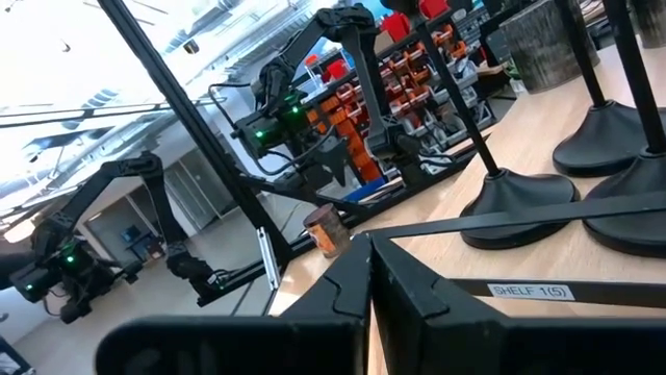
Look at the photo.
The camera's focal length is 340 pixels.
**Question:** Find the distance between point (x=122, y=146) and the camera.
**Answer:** Point (x=122, y=146) is at a depth of 4868 mm.

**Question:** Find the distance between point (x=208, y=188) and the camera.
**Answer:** Point (x=208, y=188) is at a depth of 5154 mm.

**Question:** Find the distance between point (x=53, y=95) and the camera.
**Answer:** Point (x=53, y=95) is at a depth of 3979 mm.

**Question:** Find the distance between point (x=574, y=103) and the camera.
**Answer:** Point (x=574, y=103) is at a depth of 321 mm.

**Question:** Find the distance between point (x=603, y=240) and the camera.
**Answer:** Point (x=603, y=240) is at a depth of 152 mm.

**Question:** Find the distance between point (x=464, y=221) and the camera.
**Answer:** Point (x=464, y=221) is at a depth of 170 mm.

